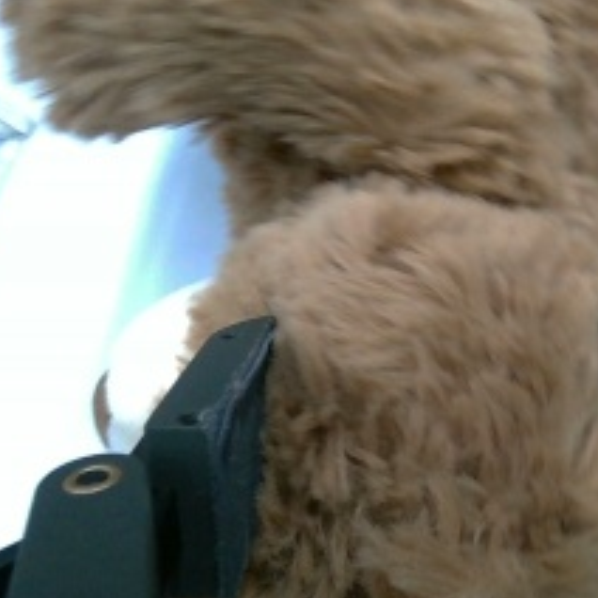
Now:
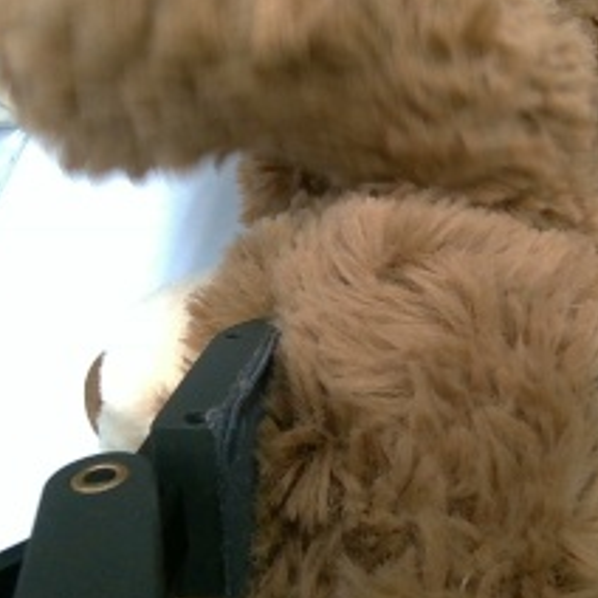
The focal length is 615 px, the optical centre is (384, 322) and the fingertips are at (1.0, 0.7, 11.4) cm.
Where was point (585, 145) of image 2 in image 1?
[547, 115]
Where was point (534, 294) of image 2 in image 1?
[516, 269]
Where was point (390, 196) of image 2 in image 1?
[376, 190]
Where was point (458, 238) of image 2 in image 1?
[443, 223]
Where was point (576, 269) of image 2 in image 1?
[553, 244]
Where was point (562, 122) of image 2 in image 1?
[524, 90]
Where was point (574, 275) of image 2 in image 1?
[551, 249]
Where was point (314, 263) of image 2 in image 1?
[307, 253]
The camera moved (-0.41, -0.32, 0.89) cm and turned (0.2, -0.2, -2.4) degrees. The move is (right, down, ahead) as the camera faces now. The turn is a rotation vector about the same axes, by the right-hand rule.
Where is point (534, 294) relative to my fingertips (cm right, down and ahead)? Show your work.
Match in image 1: (516, 269)
Lens distortion: small
Corrected for the turn = (516, 269) rotated by (-0.2, 0.2, 2.4) degrees = (520, 277)
Parallax in y = 277 - 294 = -17 px
Pixels from centre = 277 - 322 = -45 px
Depth = (focal length × move down - pixels from centre × move ahead) / parallax = (615 × (-0.32) - (-45) × 0.89) / (-17) = (-196.8 - (-40.05)) / (-17) = -156.75 / (-17) = 9.2 cm
Right of the camera = (x - centre x) × depth / focal length = (534 - 384) × 9.2 / 615 = 2.2 cm
Down from the camera = (y - centre y) × depth / focal length = (294 - 322) × 9.2 / 615 = -0.4 cm
Offset = (right, down, depth) - fingertips = (2.2, -0.4, 9.2) - (1.0, 0.7, 11.4) = (1.2, -1.1, -2.2) cm
Would the fingertips close on that exact spot? maybe
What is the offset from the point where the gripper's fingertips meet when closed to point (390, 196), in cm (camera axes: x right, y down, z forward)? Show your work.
Match in image 1: (376, 190)
Lens distortion: small
Corrected for the turn = (376, 190) rotated by (-0.2, 0.2, 2.4) degrees = (384, 192)
Parallax in x = 384 - 390 = -6 px, too small to triangulate
Depth by eye ≈ 12.0 cm
Right of the camera = (x - centre x) × depth / focal length = (390 - 384) × 12.0 / 615 = 0.1 cm
Down from the camera = (y - centre y) × depth / focal length = (196 - 322) × 12.0 / 615 = -2.5 cm
Offset = (right, down, depth) - fingertips = (0.1, -2.5, 12.0) - (1.0, 0.7, 11.4) = (-0.9, -3.2, 0.6) cm
Would the fingertips close on that exact spot? no
